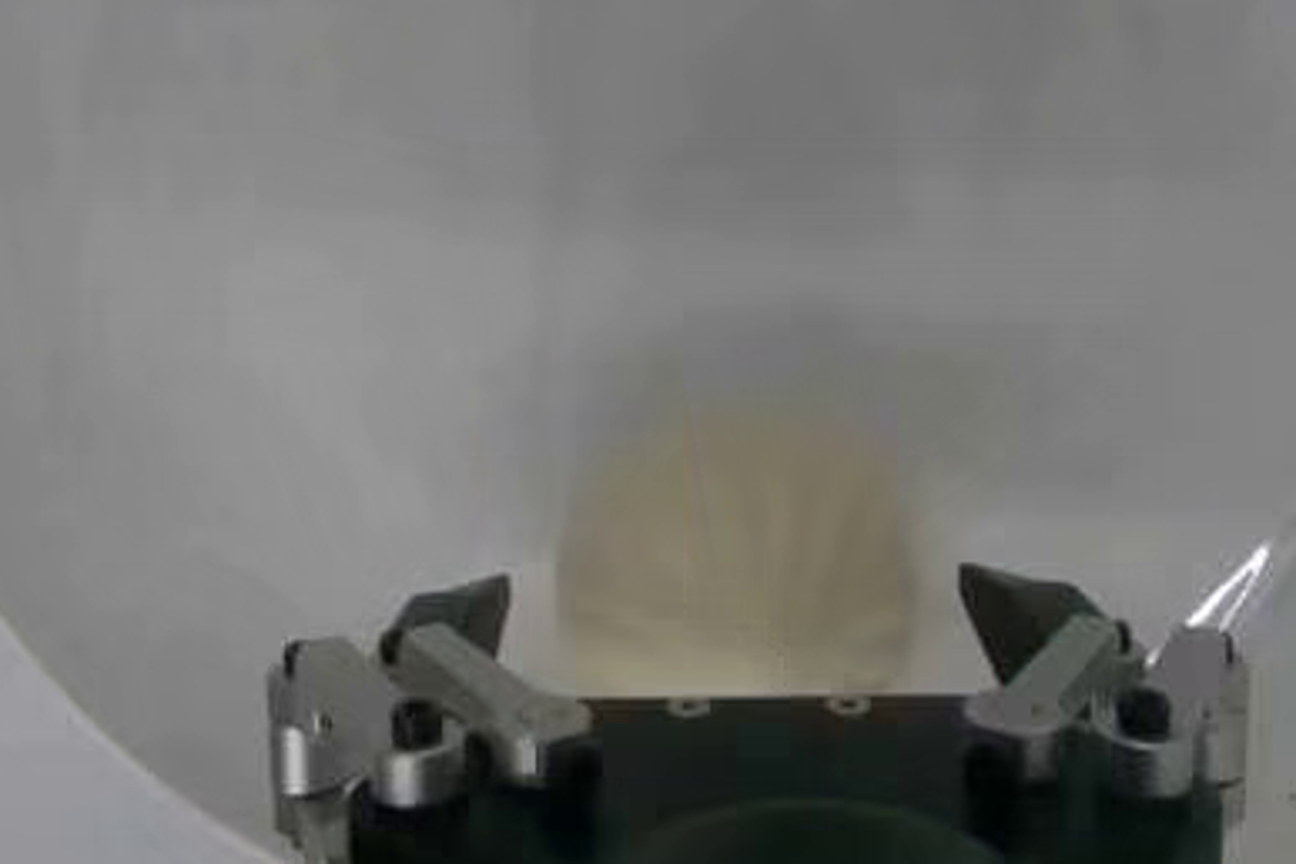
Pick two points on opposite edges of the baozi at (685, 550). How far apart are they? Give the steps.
Physical size ≈ 8.2 cm
Endpoints: (560, 550), (915, 550)
Size in pixels = 915 - 560 = 355 px
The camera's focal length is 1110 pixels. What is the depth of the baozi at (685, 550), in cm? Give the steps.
Distance from the camera = focal length * physical size / size in pixels = 1110 * 8.2 / 355 = 25.6 cm
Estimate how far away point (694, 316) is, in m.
0.245
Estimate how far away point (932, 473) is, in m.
0.258
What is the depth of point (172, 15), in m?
0.220
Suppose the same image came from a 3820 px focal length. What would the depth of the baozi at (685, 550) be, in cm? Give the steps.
Distance from the camera = focal length * physical size / size in pixels = 3820 * 8.2 / 355 = 88.2 cm
